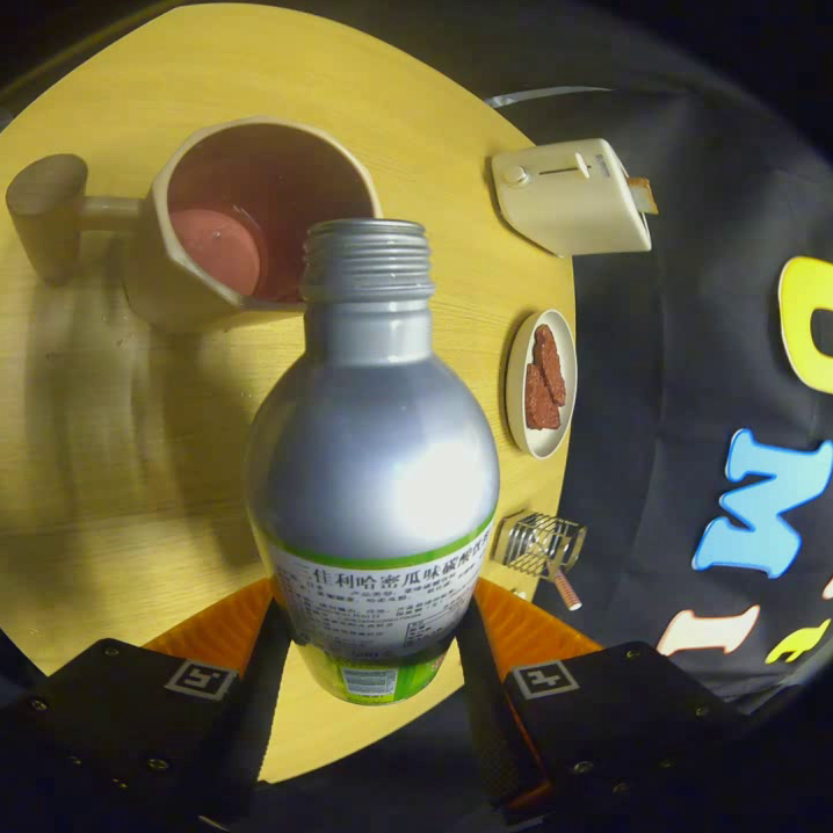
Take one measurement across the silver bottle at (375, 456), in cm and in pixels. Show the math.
Real size: about 6.0 cm
Edges: (247, 500), (486, 420)
Apparent size = sqrt((486 - 247)^2 + (500 - 420)^2) = 252 px
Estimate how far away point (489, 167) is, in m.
0.36
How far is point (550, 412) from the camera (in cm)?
48.5
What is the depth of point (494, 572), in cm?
52.1
